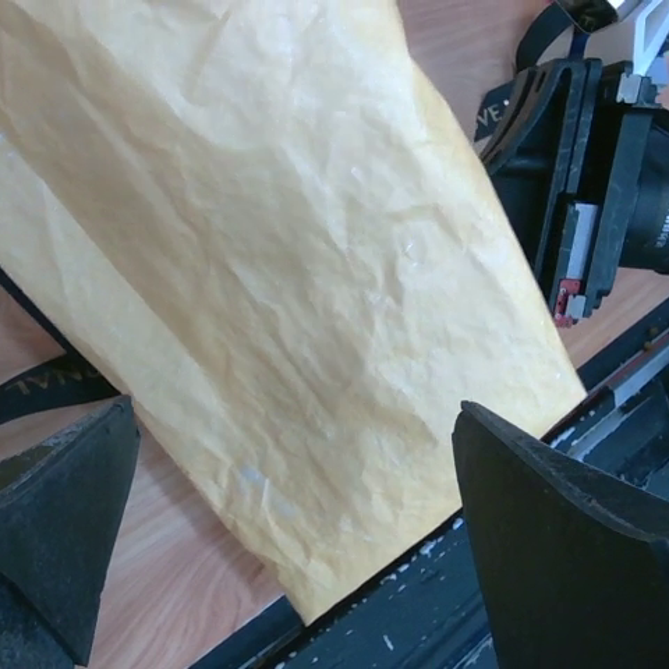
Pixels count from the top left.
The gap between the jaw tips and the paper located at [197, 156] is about 3in.
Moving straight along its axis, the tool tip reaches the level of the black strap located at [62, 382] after 2in.
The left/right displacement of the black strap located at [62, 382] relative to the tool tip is 4in to the left.
